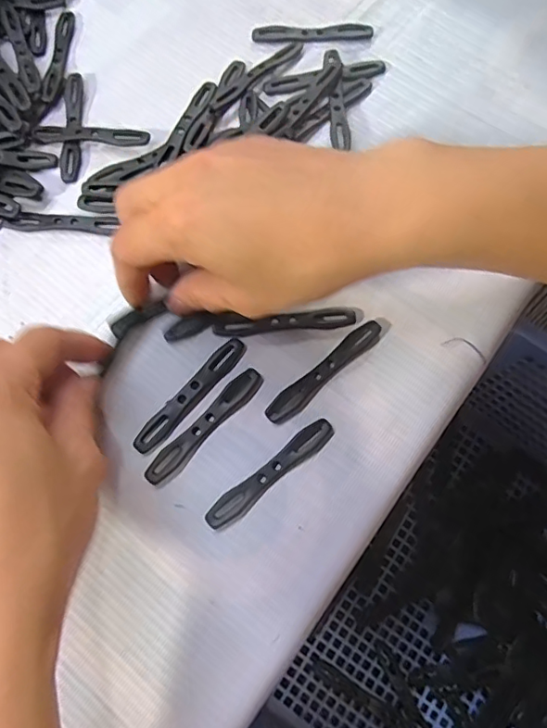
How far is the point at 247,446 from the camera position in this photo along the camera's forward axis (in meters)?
0.250

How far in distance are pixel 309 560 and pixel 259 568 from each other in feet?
0.072

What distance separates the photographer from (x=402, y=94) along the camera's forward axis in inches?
12.02

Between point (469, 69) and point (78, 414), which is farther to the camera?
point (469, 69)

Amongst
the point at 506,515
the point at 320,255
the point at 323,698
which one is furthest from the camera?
the point at 506,515

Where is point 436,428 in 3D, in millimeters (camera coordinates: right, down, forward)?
(76, 30, 253)

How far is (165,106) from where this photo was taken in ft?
1.005

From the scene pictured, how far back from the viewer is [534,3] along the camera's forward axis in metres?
0.322

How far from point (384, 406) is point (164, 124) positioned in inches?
7.72

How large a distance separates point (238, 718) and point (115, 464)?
0.118m

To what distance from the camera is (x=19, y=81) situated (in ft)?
0.980

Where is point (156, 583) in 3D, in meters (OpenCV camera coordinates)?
(-0.051, 0.095, 0.235)

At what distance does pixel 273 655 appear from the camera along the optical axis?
22.6 cm

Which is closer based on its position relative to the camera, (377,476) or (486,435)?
(377,476)

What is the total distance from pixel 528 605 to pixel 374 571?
0.111 m

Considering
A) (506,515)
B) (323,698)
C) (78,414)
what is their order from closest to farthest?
(78,414) → (323,698) → (506,515)

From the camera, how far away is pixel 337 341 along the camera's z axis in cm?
26.3

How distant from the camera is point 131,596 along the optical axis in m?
0.234

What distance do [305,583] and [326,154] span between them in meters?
0.175

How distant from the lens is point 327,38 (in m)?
0.314

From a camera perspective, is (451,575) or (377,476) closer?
(377,476)

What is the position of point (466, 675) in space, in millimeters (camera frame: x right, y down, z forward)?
(129, 207, 361)

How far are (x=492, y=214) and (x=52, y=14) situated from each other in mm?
293
